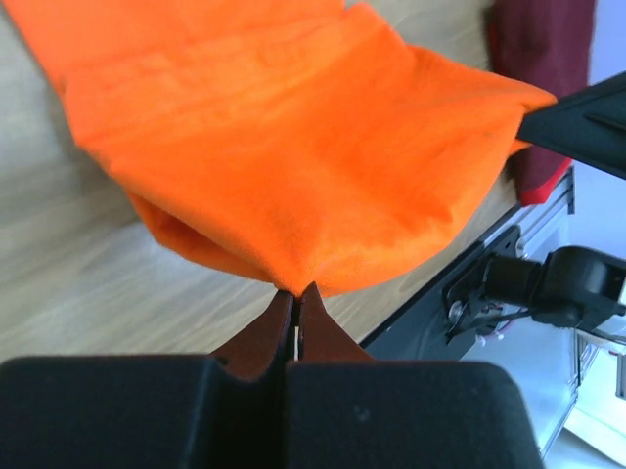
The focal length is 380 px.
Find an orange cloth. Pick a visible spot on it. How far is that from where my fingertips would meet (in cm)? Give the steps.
Where the fingertips would meet: at (299, 287), depth ≈ 14.9 cm
Orange cloth: at (291, 147), depth ≈ 23.5 cm
Ahead = object depth - fingertip depth = 23.5 - 14.9 = 8.6 cm
Right of the fingertips ≈ -0.8 cm
Down from the fingertips ≈ -7.5 cm
Straight-line distance = √(ahead² + right² + down²) = √(8.6² + (-0.8)² + (-7.5)²) = 11.4 cm
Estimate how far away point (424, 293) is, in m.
0.437
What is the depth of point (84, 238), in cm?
21.1
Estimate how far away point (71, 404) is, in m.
0.031
